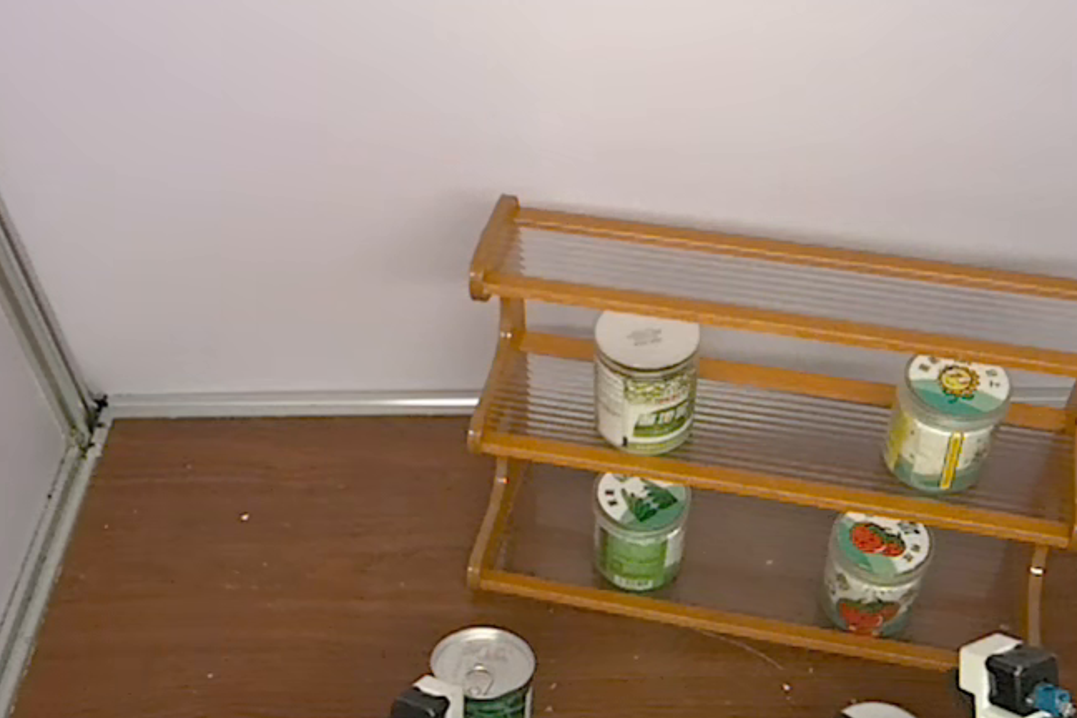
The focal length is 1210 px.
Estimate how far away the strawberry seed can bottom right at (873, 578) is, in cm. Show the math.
Opposite edges: (860, 639), (886, 517)
True size ≈ 10.7 cm
Size in the image = √((886 − 860)² + (639 − 517)²) = 125 px
Depth = focal length × true size ÷ size in the image = 1210 × 10.7 ÷ 125 = 103.6 cm
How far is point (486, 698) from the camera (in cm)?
85.3
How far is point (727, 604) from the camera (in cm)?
106.0
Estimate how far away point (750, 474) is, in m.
0.969
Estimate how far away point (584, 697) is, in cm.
101.0
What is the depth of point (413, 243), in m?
0.916
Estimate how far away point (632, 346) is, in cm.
92.8
